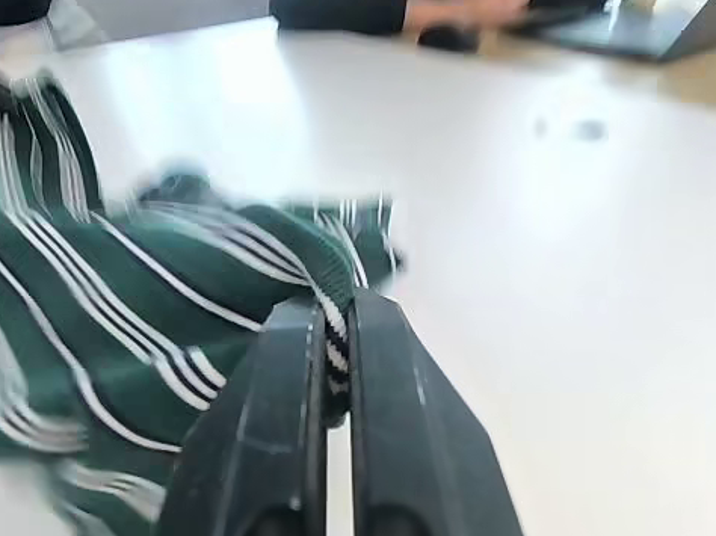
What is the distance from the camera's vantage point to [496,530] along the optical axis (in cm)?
5.3

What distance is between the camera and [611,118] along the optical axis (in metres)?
0.414

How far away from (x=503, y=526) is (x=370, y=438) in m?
0.018

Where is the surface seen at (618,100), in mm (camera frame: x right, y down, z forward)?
(240, -155, 453)

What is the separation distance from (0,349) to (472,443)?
0.474 feet

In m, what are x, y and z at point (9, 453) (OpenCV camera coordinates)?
(-0.102, 0.054, 0.125)

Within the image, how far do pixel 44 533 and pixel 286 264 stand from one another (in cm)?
12.7

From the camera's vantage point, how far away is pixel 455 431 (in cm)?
6.1

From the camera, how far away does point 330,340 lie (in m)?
0.082

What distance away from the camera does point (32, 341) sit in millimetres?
132

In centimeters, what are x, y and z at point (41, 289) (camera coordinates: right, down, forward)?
(-10.1, 0.7, 14.0)

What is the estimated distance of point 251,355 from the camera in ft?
0.229

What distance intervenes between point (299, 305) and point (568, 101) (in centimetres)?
45.4

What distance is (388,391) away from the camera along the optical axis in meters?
0.064

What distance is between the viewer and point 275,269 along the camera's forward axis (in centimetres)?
11.7

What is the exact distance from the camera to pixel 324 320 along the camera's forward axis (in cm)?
8.4
